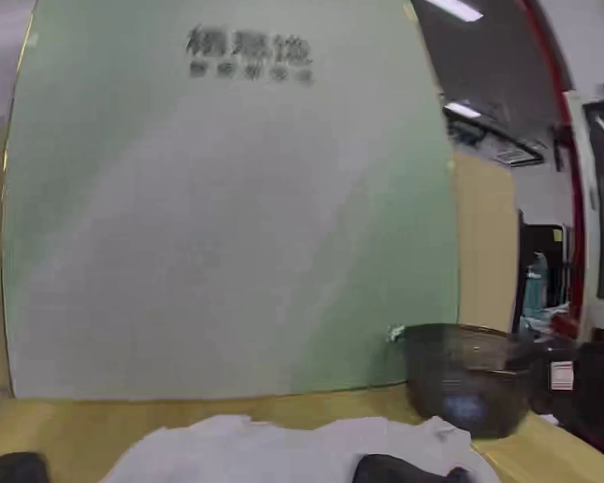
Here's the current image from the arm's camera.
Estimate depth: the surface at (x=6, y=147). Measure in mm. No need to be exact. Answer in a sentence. In this image, the depth of the surface at (x=6, y=147) is roughly 497 millimeters.
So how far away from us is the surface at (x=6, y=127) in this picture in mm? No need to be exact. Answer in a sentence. From the viewpoint of this photo, the surface at (x=6, y=127) is 504 millimeters away.
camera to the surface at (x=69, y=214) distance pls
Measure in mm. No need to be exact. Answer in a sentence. Looking through the camera, the surface at (x=69, y=214) is about 538 millimeters away.
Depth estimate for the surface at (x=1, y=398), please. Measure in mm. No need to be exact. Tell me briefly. The depth at the surface at (x=1, y=398) is 454 millimeters.
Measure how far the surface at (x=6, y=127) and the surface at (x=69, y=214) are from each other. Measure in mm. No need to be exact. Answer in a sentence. Between the surface at (x=6, y=127) and the surface at (x=69, y=214), the distance is 291 millimeters.
